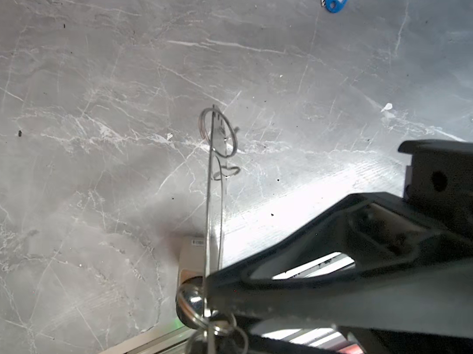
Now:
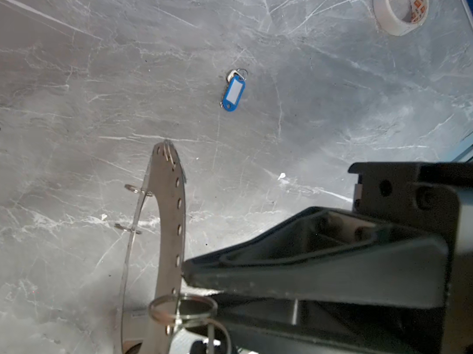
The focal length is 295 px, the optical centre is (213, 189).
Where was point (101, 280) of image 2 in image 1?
[164, 202]
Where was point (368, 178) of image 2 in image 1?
moved
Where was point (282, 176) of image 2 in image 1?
[387, 108]
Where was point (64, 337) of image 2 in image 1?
[129, 249]
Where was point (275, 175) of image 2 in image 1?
[379, 105]
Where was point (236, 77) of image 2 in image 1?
out of view
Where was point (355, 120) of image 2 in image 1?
out of view
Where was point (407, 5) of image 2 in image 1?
out of view
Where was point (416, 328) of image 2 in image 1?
on the gripper
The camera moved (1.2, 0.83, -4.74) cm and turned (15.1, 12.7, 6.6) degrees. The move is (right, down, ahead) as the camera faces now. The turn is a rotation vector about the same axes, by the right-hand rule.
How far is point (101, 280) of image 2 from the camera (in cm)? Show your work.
In image 1: (164, 202)
Lens distortion: small, but non-square pixels can throw off triangulation
Depth ≈ 35.4 cm
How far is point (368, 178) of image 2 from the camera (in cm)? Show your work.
In image 1: it moved, so can't triangulate
Depth ≈ 14.0 cm
